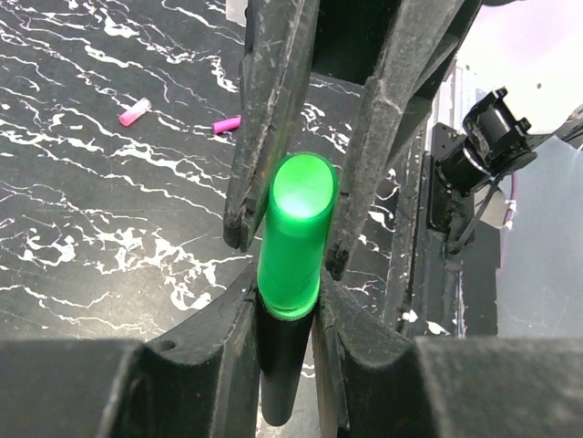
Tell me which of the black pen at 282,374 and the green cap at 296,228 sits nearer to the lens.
green cap
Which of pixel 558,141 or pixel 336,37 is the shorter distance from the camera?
pixel 336,37
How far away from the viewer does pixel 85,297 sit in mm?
337
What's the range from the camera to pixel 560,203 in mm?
635
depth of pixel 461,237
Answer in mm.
502
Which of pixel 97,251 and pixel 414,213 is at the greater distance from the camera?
pixel 414,213
